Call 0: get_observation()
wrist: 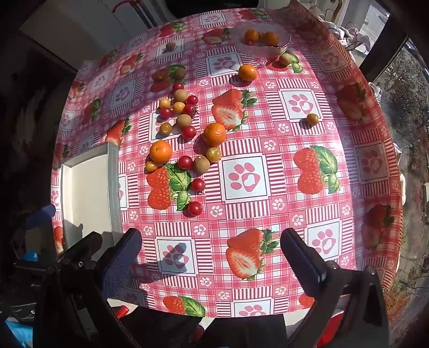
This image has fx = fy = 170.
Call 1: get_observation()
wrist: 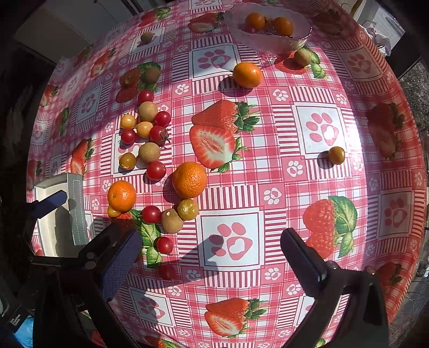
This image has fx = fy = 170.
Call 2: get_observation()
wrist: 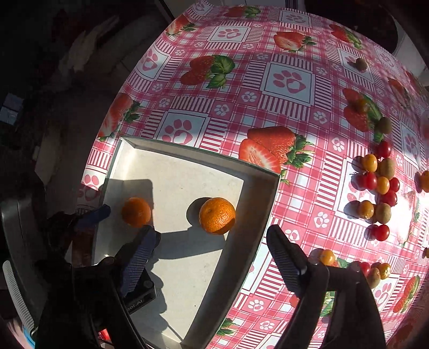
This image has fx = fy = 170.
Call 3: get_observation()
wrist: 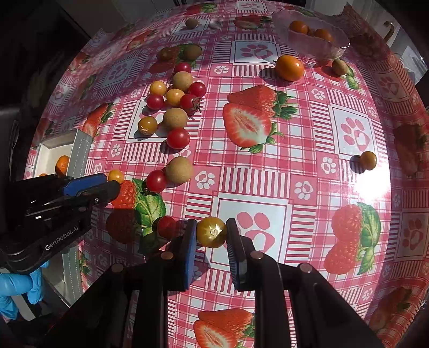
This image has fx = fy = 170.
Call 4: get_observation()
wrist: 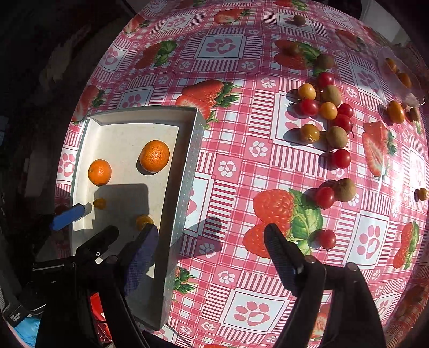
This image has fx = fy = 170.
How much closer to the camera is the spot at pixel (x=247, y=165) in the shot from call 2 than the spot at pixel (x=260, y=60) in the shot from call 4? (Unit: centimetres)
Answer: 2.8
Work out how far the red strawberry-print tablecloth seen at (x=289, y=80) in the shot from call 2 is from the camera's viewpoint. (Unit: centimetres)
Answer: 18.3
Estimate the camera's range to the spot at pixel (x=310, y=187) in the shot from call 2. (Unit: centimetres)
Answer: 16.2
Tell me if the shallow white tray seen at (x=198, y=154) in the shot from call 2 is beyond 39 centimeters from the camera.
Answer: no
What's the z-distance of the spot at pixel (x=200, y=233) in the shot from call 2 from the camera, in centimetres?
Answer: 18.7
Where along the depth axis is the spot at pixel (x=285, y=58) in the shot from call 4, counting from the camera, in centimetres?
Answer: 17.2
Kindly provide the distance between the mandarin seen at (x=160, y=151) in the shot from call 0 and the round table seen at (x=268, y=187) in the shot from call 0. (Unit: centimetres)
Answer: 18.1
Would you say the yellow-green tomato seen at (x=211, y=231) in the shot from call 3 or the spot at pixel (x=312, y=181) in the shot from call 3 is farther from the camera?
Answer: spot at pixel (x=312, y=181) in the shot from call 3
